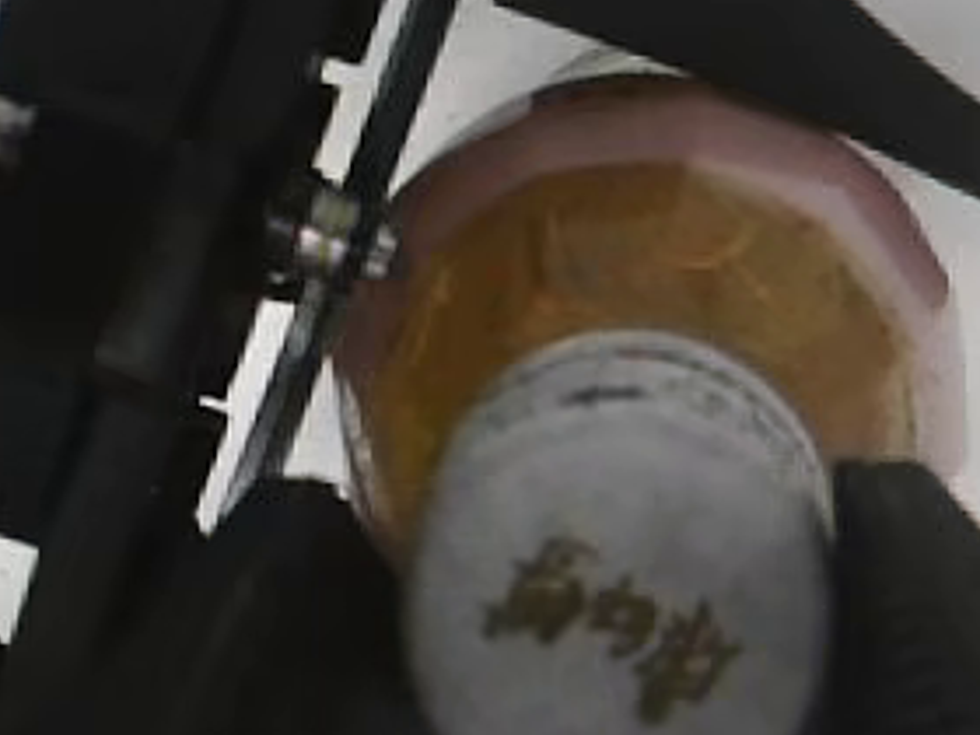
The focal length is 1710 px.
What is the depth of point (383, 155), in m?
0.160
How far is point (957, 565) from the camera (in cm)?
10.1
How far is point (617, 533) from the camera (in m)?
0.108
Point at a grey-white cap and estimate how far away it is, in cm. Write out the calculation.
Location: (617, 589)
Endpoints: (411, 577), (827, 577)
Size in pixels = 827 - 411 = 416 px
Real size: about 2.7 cm
Depth = focal length * real size / size in pixels = 1710 * 2.7 / 416 = 11.1 cm
